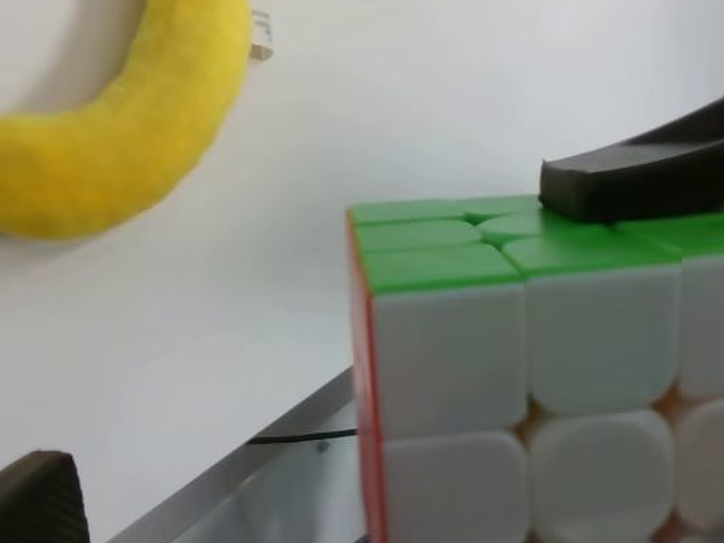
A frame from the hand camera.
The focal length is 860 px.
Q1. How much up or down, in gripper terms, separates the jaws' aim from the cube near x=596, y=427?
A1. 0.015 meters up

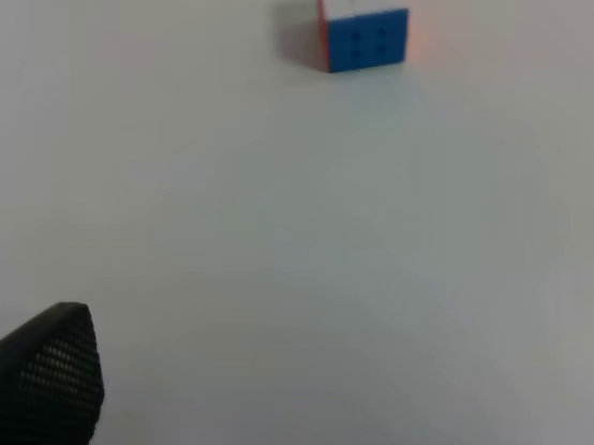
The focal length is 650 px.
Q2. How much up or down, in gripper terms, separates the jaws' aim from the cube near x=360, y=15?
A2. 0.008 meters up

